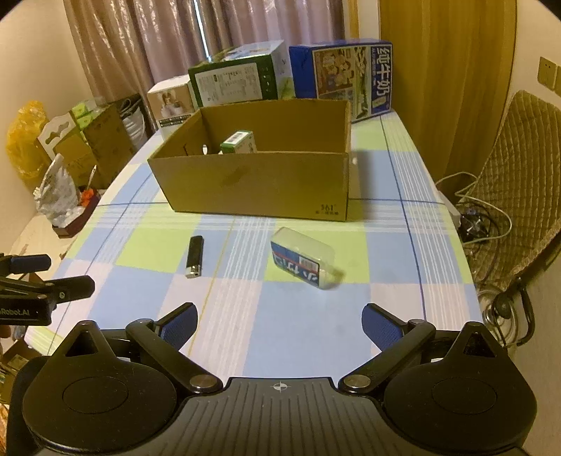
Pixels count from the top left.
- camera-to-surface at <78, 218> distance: 95.3 cm
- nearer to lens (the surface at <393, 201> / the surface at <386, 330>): the surface at <386, 330>
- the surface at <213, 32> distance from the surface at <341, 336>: 164.6 cm
